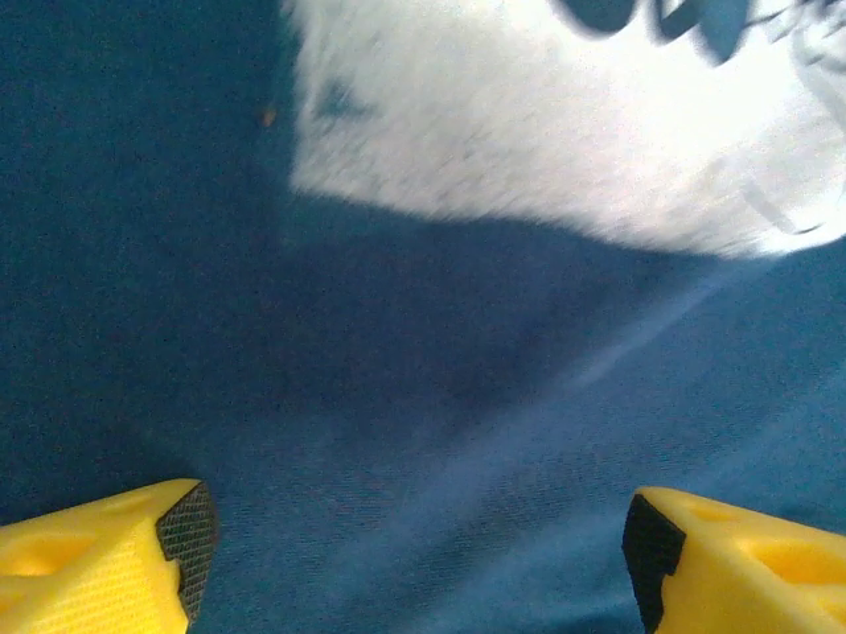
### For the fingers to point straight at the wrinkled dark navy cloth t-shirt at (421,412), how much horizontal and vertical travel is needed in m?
Right by 0.000 m / up by 0.007 m.

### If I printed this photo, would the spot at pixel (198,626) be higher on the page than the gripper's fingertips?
No.

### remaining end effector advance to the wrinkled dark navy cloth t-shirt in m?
0.021 m.

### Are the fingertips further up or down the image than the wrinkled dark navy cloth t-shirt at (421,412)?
Down.

